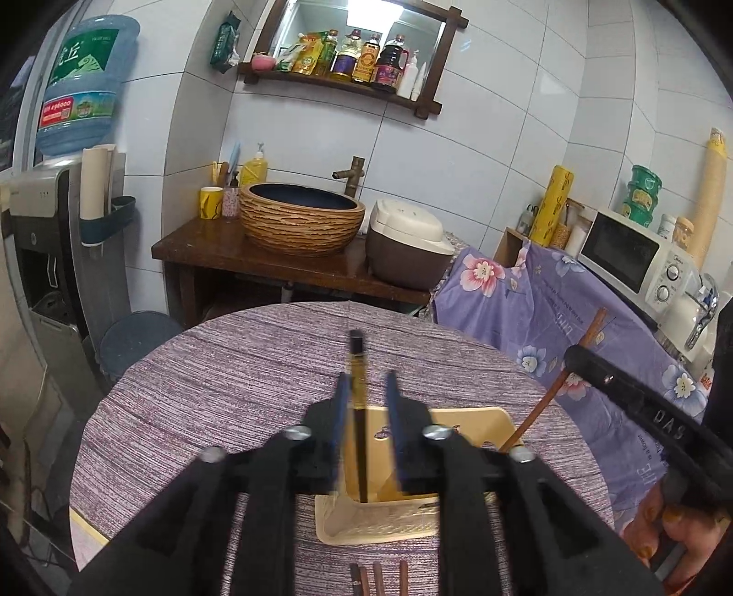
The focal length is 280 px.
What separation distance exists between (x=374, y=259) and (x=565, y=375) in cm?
60.6

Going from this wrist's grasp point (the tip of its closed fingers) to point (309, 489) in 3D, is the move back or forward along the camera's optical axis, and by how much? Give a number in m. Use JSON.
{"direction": "back", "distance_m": 0.066}

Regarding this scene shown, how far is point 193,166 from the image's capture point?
697mm

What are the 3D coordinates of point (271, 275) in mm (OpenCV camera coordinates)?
(-240, -80, 674)

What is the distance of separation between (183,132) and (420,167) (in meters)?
0.864

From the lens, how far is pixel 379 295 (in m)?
0.727

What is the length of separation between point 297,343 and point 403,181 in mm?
852

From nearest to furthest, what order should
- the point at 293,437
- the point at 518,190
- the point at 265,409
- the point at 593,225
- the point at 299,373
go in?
the point at 293,437 < the point at 265,409 < the point at 299,373 < the point at 593,225 < the point at 518,190

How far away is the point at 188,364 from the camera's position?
0.332 meters

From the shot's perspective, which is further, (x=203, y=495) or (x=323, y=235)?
(x=323, y=235)

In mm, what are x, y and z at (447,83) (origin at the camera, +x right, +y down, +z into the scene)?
(318, -885, 813)

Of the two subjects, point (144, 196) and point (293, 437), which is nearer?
point (293, 437)

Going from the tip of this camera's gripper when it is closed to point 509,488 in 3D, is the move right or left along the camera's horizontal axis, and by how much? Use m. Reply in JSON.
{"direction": "right", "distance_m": 0.037}

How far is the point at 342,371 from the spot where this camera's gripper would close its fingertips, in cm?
29.5

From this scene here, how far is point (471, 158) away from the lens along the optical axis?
994 mm

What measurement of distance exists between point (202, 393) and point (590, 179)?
146.2 cm

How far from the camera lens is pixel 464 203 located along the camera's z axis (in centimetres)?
110.0

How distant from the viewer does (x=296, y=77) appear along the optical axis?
2.308 ft

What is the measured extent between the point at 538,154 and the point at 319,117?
0.978 m

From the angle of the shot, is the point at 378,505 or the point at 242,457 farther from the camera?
the point at 378,505

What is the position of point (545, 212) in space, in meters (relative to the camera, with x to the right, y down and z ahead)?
(0.729, -0.387, 0.936)

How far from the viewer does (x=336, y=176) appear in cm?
85.4

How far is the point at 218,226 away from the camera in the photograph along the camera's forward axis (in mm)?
796

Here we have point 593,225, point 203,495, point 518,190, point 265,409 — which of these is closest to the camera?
point 203,495

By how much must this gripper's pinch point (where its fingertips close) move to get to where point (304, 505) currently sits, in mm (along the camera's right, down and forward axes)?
(-63, 166, 98)

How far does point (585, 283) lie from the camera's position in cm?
71.7

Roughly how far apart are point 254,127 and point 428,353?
992 millimetres
